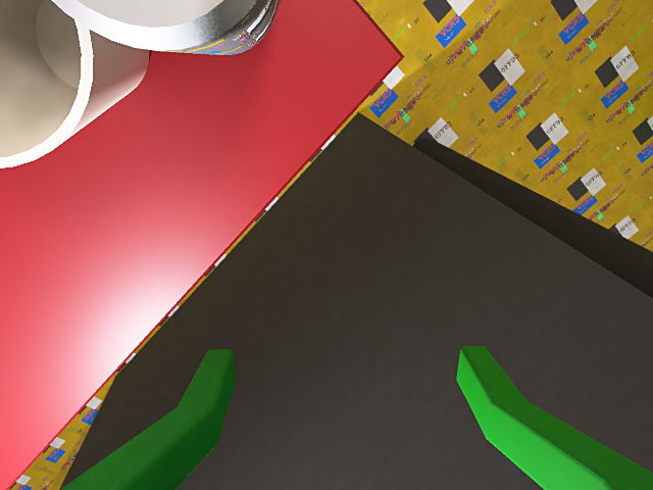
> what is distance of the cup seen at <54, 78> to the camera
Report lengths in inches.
7.5 inches
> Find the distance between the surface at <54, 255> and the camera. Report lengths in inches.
9.3 inches
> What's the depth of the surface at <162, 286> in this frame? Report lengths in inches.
9.9 inches
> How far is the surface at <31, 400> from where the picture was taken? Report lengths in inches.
10.9 inches
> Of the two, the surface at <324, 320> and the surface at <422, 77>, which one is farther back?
the surface at <422, 77>
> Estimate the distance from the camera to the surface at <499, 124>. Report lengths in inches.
46.4 inches
